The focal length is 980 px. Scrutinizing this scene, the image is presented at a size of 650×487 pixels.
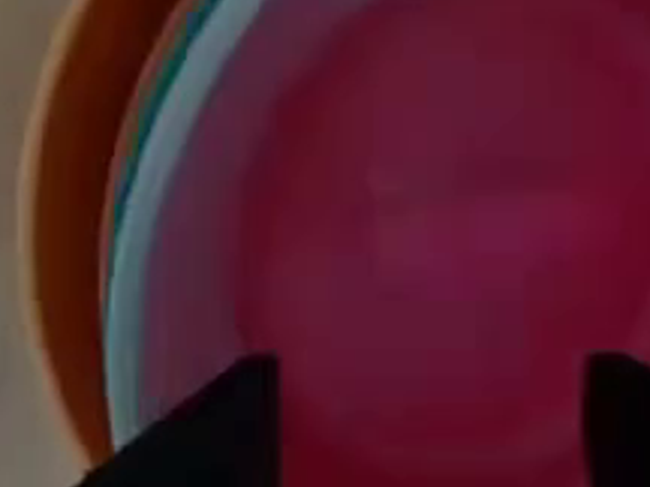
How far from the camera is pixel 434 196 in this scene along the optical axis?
18.3 centimetres

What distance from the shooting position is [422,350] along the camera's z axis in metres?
0.19

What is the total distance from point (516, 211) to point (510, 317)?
0.02 meters

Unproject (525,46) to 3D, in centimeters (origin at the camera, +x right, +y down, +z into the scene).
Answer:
(3.7, -3.6, 17.7)

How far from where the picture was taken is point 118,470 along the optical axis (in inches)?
2.95

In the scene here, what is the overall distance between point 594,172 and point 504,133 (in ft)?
0.07

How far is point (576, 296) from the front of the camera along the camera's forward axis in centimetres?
19.3

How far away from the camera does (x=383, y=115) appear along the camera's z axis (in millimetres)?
175

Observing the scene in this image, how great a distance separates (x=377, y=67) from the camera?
0.565ft

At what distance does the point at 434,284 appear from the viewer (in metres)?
0.19

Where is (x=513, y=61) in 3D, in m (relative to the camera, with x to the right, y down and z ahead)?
(0.034, -0.033, 0.177)

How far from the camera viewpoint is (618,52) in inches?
7.02

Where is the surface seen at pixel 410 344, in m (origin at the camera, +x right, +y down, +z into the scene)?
(0.017, 0.019, 0.188)

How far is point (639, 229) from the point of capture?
0.19 m
